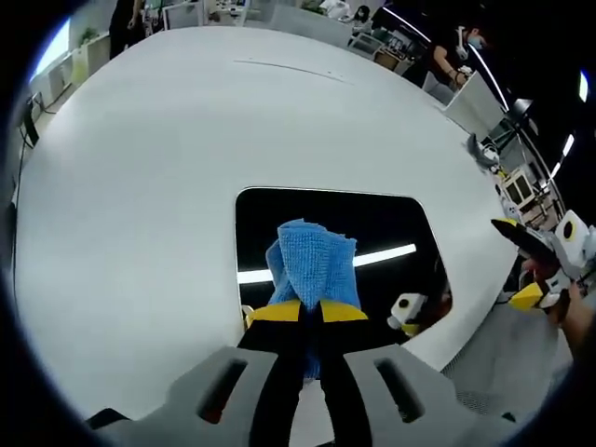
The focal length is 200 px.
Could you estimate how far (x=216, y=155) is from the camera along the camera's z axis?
18.1 centimetres

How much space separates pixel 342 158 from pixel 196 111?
20.7cm

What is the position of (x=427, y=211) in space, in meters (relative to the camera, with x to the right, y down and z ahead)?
(0.180, -0.012, 0.252)

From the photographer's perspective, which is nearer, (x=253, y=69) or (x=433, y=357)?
(x=433, y=357)

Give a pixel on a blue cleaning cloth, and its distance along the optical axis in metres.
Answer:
(312, 265), 0.124 metres

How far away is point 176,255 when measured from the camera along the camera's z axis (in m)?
0.124

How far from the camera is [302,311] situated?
10.8cm

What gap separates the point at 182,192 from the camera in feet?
0.488

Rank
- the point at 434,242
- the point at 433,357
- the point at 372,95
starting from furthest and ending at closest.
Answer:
the point at 372,95 > the point at 434,242 > the point at 433,357

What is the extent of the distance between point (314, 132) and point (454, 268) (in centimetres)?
27.9

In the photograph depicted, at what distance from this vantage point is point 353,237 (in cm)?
18.0

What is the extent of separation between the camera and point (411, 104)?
54.7 cm

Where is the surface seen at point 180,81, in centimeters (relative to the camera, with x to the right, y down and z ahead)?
(-22.5, -24.9, 23.3)

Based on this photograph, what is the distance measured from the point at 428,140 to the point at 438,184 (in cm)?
19.4

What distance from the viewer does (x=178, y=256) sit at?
12.4cm

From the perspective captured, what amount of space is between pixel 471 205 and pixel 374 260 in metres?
0.373

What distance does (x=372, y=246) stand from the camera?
183mm

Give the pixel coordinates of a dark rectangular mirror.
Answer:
[382, 228]

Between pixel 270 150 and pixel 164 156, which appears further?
pixel 270 150
